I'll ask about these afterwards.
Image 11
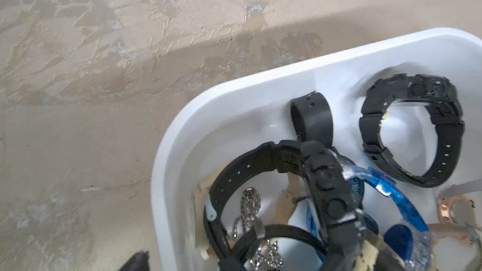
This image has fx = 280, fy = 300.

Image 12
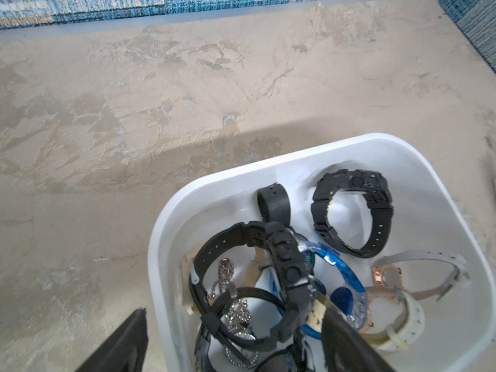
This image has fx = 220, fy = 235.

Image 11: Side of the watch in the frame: right.
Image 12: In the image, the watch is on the right.
